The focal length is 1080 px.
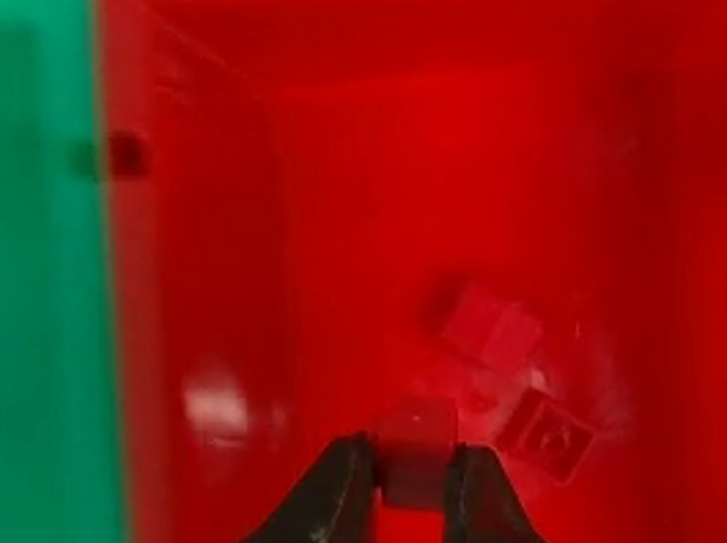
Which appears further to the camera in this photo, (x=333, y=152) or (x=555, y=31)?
(x=333, y=152)

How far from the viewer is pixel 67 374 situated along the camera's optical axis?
19.1 centimetres

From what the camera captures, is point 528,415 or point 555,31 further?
point 528,415

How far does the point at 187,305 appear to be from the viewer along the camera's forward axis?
0.638 feet

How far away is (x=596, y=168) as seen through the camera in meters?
0.249

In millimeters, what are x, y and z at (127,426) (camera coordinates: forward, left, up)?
(187, 40, -27)

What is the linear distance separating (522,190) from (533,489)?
71 millimetres

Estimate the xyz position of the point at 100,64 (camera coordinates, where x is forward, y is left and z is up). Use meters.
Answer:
(0.189, 0.044, 0.035)

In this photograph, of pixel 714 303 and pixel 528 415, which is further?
pixel 528 415

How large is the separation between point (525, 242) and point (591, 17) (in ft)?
0.214

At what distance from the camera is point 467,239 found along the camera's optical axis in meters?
0.256

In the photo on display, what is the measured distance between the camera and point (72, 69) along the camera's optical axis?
191 millimetres

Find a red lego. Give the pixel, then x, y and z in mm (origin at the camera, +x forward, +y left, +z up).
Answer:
(418, 453), at (141, -7, -24)

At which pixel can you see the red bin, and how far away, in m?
[665, 31], 0.212 m

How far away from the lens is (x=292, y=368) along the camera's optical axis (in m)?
0.262

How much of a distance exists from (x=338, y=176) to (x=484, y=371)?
5.8cm

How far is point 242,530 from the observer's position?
0.218m

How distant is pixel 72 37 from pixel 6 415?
121mm

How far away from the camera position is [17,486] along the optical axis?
0.900 ft
